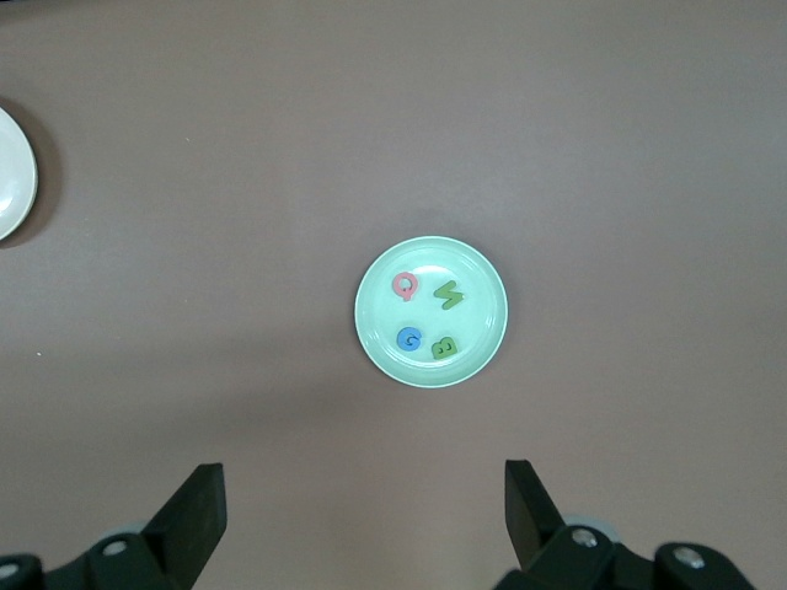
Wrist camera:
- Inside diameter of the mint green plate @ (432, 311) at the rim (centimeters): 18 centimeters
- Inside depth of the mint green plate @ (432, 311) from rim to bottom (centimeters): 2 centimeters
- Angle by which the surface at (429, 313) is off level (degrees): 1°
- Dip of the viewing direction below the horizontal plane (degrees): 85°
